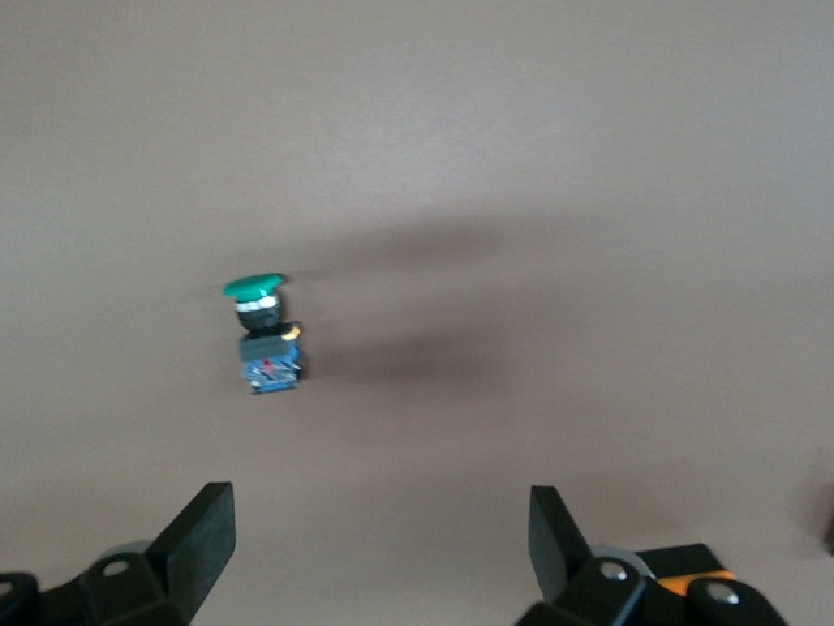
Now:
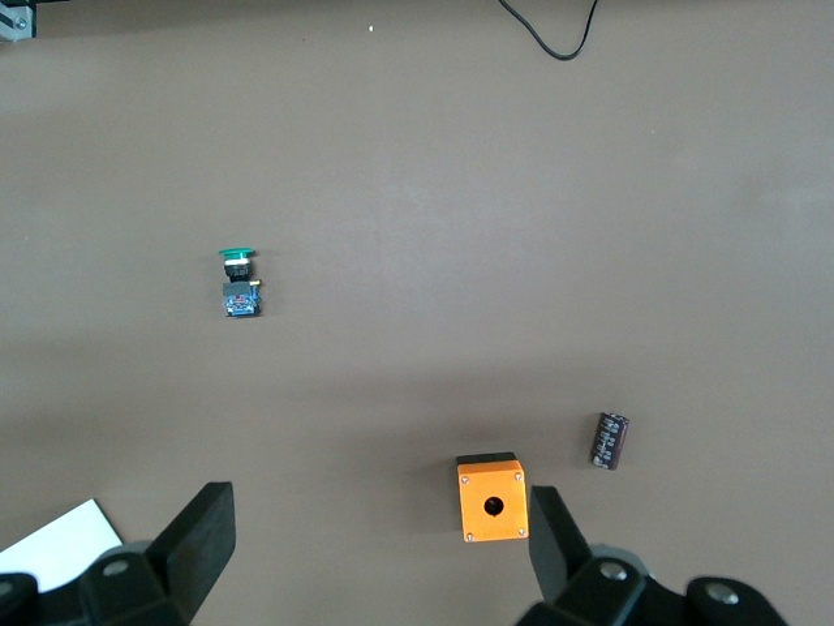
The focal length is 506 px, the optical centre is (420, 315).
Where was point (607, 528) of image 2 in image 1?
out of view
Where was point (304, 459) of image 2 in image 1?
[393, 576]
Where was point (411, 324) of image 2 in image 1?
[551, 374]
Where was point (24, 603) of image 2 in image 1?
on the gripper
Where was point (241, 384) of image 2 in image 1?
[286, 481]
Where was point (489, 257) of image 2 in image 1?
[682, 259]
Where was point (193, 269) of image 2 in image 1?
[183, 313]
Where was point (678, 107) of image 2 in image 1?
out of view
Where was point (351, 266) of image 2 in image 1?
[449, 290]
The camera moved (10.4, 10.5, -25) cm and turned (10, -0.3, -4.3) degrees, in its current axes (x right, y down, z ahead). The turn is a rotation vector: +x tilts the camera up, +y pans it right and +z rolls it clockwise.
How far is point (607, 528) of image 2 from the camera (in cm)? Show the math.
Same point in image 1: out of view, so can't triangulate
Depth: about 62.0 cm
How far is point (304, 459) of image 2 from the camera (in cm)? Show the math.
Same point in image 1: (393, 576)
Lens distortion: small
Without the rotation = (393, 576) rotated by (-10, 0.3, 4.3) degrees = (367, 697)
Disparity in y = 697 - 459 = 238 px
Pixels from centre = 697 - 315 = 382 px
Depth = (focal length * move down - pixels from centre * move ahead) / disparity = (506 * 10.5 - 382 * (-25)) / 238 = (5313 - (-9550)) / 238 = 14863 / 238 = 62.4 cm
